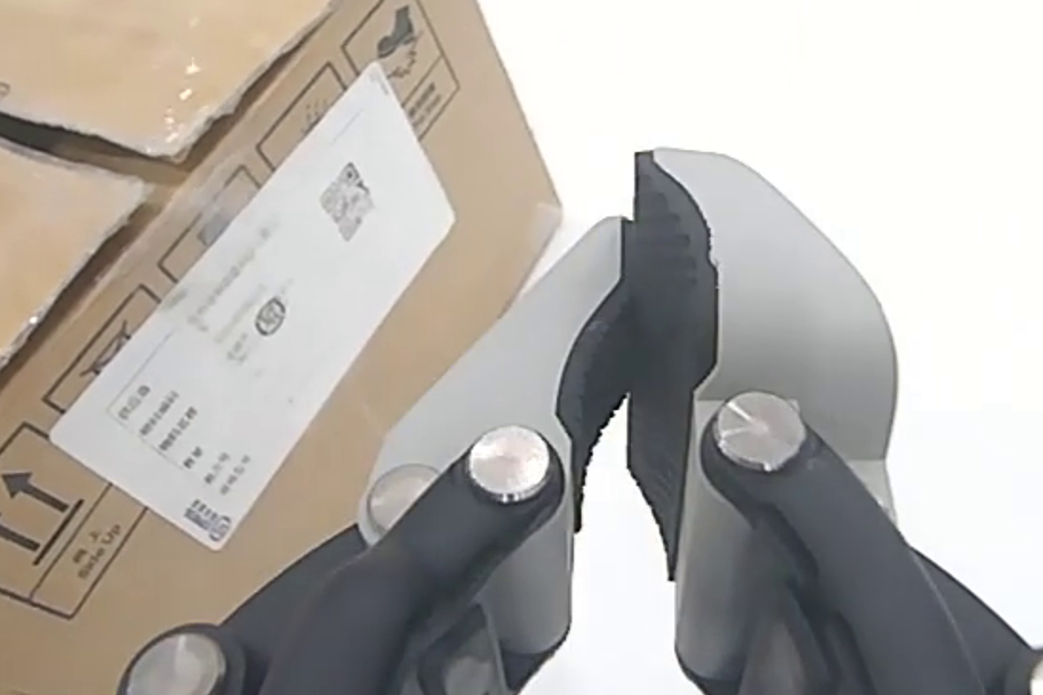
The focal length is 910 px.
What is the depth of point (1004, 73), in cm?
39.4
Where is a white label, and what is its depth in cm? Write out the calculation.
Location: (192, 414)
Endpoints: (132, 494), (420, 146)
Size in the image = sqrt((420 - 132)^2 + (494 - 146)^2) = 452 px
True size: about 12.9 cm
Depth = focal length * true size / size in the image = 910 * 12.9 / 452 = 26.0 cm
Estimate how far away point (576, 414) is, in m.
0.10
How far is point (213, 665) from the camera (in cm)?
7.1
